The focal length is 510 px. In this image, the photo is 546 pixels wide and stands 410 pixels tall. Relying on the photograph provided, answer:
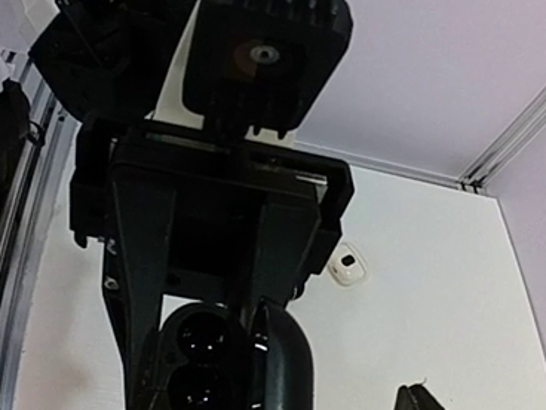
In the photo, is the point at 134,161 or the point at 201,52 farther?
the point at 134,161

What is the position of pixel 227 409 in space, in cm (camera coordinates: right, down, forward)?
(-1.1, 4.9, 11.5)

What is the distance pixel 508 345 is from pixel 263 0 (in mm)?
698

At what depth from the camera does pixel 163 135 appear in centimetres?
17.2

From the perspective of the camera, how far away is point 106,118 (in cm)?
17.2

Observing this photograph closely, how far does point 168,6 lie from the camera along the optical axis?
207 mm

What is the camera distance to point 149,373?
12.0 centimetres

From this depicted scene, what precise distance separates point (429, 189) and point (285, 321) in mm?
712

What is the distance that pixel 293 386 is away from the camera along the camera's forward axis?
0.106m

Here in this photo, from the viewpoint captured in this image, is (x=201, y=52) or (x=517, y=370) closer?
(x=201, y=52)

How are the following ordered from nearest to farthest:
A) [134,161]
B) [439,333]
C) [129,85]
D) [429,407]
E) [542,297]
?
[429,407] → [134,161] → [129,85] → [439,333] → [542,297]

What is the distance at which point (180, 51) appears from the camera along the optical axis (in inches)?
6.12

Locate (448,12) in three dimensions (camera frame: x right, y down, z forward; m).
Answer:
(0.236, -0.252, 0.612)

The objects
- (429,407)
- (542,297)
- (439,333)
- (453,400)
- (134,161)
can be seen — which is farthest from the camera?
(542,297)

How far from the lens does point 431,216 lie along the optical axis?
751 mm

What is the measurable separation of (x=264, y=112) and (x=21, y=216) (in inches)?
18.23

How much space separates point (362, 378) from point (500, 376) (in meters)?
0.222

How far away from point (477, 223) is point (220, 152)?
0.703 m

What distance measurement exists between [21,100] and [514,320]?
706 mm

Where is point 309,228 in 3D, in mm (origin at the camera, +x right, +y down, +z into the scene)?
(12, 7, 161)

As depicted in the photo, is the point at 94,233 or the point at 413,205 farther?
the point at 413,205

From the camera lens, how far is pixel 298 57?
0.115m

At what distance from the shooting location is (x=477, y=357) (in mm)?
627
